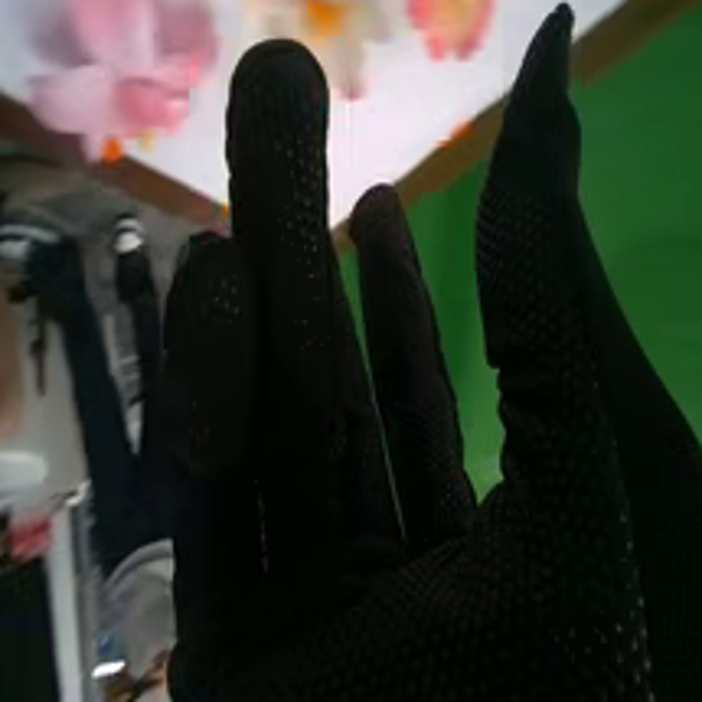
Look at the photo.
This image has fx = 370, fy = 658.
Subtracting the depth of the spot at pixel (475, 109) from that of the spot at pixel (53, 494) gives 137.9cm.
The actual distance between the spot at pixel (37, 605) and the spot at pixel (475, 109) is close to 87.5cm.
The depth gap between the spot at pixel (386, 53) and the farther spot at pixel (151, 302) is 157.9cm.
The estimated depth of the spot at pixel (478, 109) from the camera is 30.2cm.
The distance between the camera and the spot at pixel (37, 605) comes out to 68.4cm.
